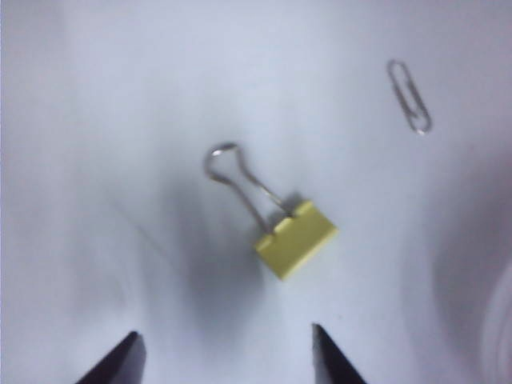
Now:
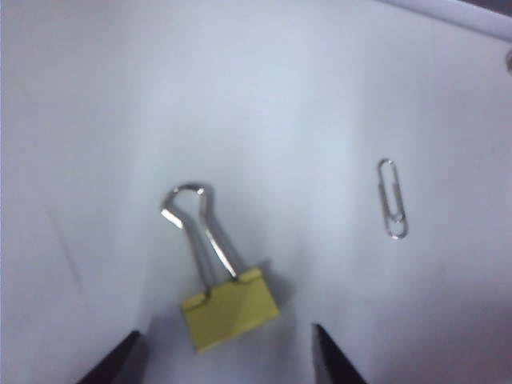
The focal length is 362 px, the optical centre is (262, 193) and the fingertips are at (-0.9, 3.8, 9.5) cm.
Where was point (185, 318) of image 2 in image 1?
[262, 257]
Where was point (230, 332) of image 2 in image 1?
[304, 256]
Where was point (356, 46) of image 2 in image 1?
out of view
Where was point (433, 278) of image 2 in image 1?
[464, 159]
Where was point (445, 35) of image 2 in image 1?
out of view
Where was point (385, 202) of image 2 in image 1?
[403, 101]
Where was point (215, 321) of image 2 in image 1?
[287, 253]
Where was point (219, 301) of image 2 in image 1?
[285, 236]
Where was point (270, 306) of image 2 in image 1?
[330, 227]
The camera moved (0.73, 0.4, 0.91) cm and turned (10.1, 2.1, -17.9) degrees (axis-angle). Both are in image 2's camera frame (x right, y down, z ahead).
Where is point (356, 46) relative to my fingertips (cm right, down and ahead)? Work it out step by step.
Match in image 1: out of view, so can't triangulate
Depth by eye: about 13.6 cm
Right of the camera = (x - centre x) * depth / focal length = (356 - 262) * 13.6 / 362 = 3.5 cm
Down from the camera = (y - centre y) * depth / focal length = (46 - 193) * 13.6 / 362 = -5.5 cm
Offset = (right, down, depth) - fingertips = (3.5, -5.5, 13.6) - (-0.9, 3.8, 9.5) = (4.4, -9.3, 4.1) cm
Would closing now pinch that exact spot? no
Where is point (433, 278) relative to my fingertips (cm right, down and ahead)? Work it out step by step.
Match in image 1: (464, 159)
Lens distortion: small
Corrected for the turn = (464, 159) rotated by (-10.1, -2.1, 17.9) degrees = (441, 283)
Parallax in x = 441 - 433 = 8 px, too small to triangulate
Depth by eye: about 12.6 cm
Right of the camera = (x - centre x) * depth / focal length = (433 - 262) * 12.6 / 362 = 6.0 cm
Down from the camera = (y - centre y) * depth / focal length = (278 - 193) * 12.6 / 362 = 3.0 cm
Offset = (right, down, depth) - fingertips = (6.0, 3.0, 12.6) - (-0.9, 3.8, 9.5) = (6.9, -0.8, 3.1) cm
Would closing now pinch that exact spot? no
